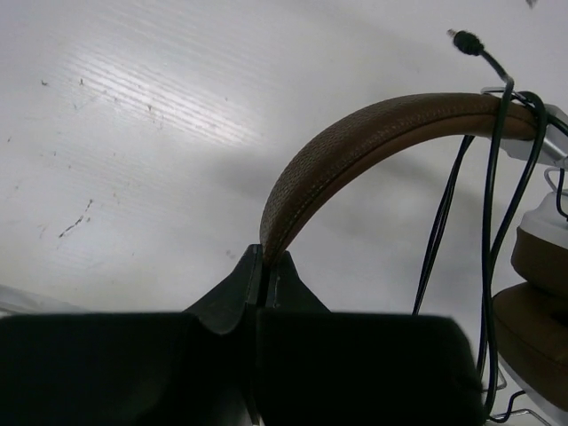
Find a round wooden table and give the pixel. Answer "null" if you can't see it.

null

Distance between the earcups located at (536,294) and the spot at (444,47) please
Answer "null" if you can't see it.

approx 213 mm

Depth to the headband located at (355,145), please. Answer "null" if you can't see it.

Its depth is about 113 mm.

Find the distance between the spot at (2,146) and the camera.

Its depth is about 256 mm.

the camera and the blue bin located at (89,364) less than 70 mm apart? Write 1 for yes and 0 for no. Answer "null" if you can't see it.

null

